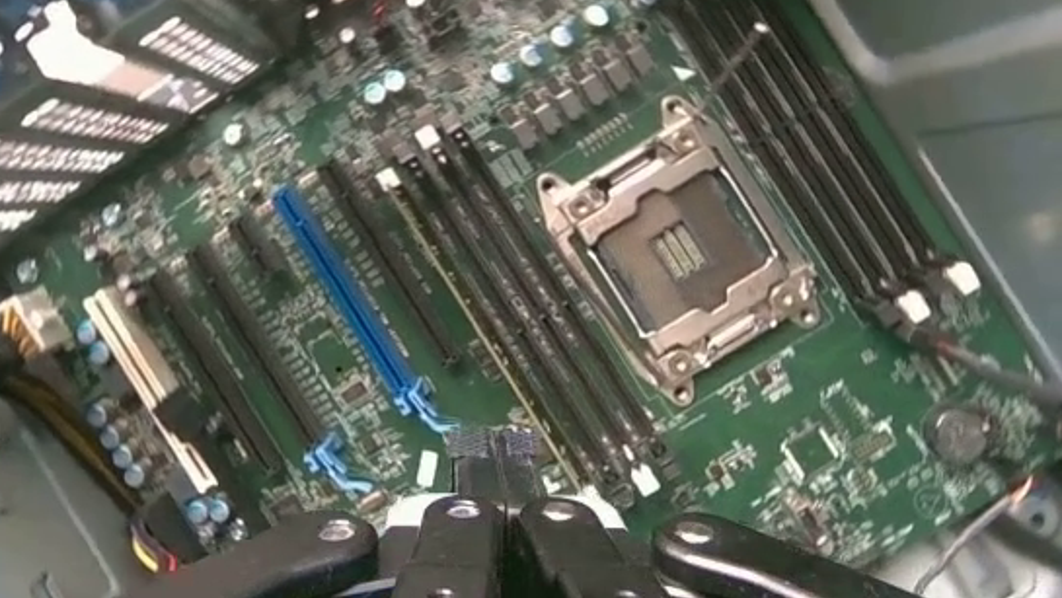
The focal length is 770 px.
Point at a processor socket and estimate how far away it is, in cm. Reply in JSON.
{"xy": [669, 234], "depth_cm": 29.4}
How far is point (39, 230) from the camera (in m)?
0.308
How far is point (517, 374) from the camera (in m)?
0.286
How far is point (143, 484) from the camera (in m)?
0.303
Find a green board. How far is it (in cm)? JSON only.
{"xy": [796, 443], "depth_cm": 29.3}
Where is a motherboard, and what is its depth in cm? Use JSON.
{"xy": [566, 186], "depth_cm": 29.5}
